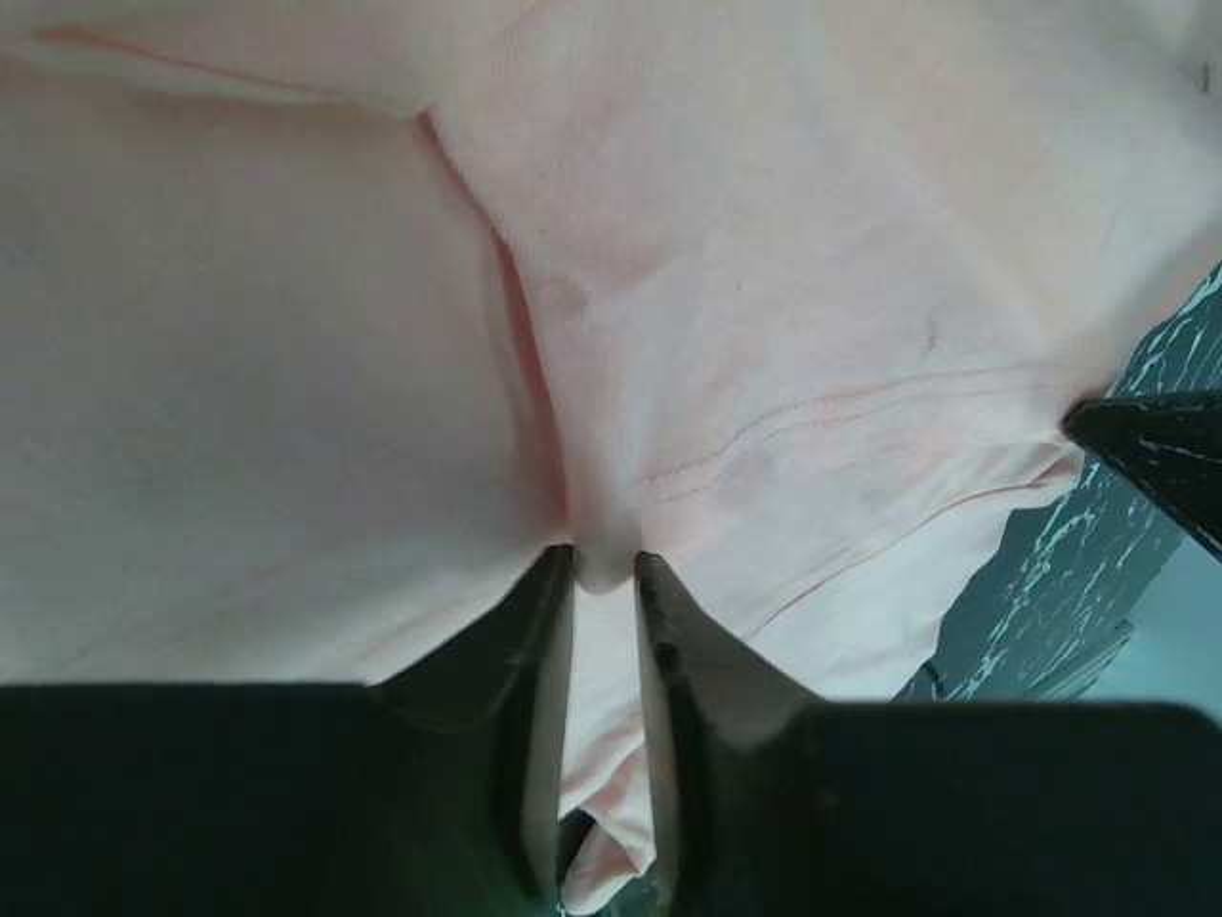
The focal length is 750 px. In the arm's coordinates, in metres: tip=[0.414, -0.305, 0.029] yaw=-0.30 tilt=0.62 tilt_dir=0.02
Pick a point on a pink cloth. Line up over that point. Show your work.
Pink cloth: at (736, 287)
Spot straight below the gripper: (594, 551)
Gap right in the picture ≈ 0.035 m
Gap up in the picture ≈ 0.047 m
Picture right, in the arm's axes = (cos(yaw), sin(yaw)) = (cos(-0.30), sin(-0.30)) = (0.955, -0.296)
Picture up, in the arm's axes = (-sin(yaw), cos(yaw)) = (0.296, 0.955)
Move = gap right × picture right + gap up × picture up = 0.035 × (0.955, -0.296) + 0.047 × (0.296, 0.955) = (0.047, 0.035) m
Goal = tip + move = (0.414, -0.305) + (0.047, 0.035) = (0.461, -0.270) m
Length of the move = √(0.047² + 0.035²) = 0.059 m
Already lined up (within 0.02 m)? 0.059 ≥ 0.02, so no
